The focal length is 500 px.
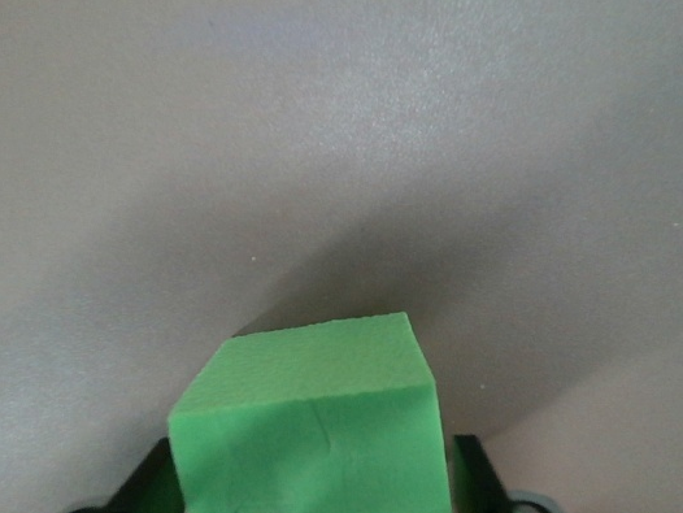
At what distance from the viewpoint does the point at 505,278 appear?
0.165 m

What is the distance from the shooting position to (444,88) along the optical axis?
156 millimetres

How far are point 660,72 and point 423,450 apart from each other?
0.448ft

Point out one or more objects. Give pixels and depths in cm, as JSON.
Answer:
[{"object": "green block", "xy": [310, 470], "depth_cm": 11.1}]

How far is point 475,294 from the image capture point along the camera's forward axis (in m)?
0.166

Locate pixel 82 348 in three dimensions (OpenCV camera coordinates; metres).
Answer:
(-0.088, 0.031, 0.172)

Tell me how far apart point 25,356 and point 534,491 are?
0.607ft

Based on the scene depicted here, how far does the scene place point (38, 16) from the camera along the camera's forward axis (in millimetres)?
155

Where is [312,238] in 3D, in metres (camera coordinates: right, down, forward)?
(-0.009, -0.006, 0.164)

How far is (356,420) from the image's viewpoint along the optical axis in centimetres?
10.9

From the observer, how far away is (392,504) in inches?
4.44

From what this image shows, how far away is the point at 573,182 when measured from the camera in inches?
6.29

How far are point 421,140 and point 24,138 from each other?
126mm

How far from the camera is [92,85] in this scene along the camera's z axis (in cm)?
15.8

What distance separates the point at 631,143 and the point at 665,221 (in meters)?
0.028
